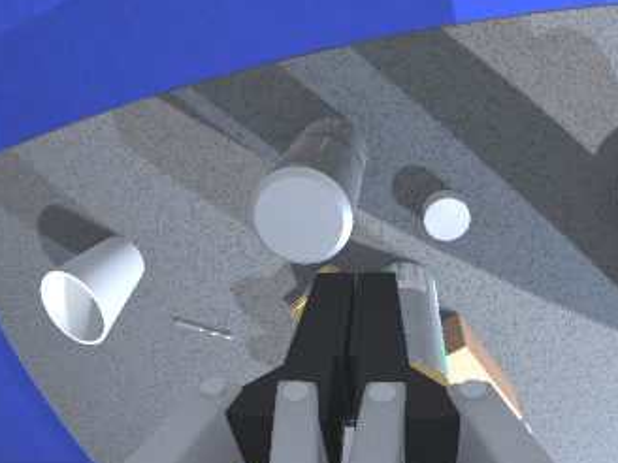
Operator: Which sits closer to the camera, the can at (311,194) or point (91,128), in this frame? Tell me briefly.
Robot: The can at (311,194), by the look of it.
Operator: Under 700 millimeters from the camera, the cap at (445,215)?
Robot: yes
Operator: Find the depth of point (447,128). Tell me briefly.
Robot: I'd say 321 millimeters.
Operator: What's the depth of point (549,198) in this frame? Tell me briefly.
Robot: 328 millimeters or so.
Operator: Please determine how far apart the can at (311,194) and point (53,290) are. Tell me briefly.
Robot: Approximately 281 millimeters.
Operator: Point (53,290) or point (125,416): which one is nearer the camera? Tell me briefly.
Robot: Point (53,290), by the look of it.
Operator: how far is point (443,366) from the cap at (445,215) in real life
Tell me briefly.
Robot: That's roughly 118 millimeters.
